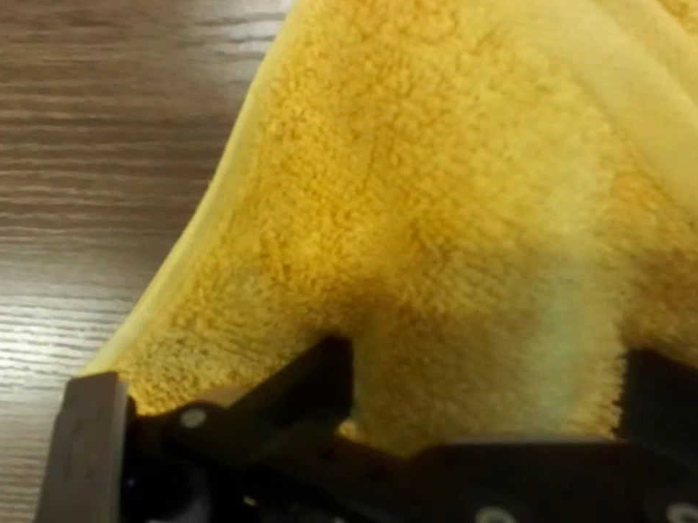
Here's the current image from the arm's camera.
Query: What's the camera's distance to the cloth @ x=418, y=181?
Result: 5.0 inches
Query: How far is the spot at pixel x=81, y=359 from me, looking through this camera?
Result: 6.3 inches
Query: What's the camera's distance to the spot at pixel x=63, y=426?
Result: 3.9 inches
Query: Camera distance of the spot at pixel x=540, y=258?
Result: 4.9 inches
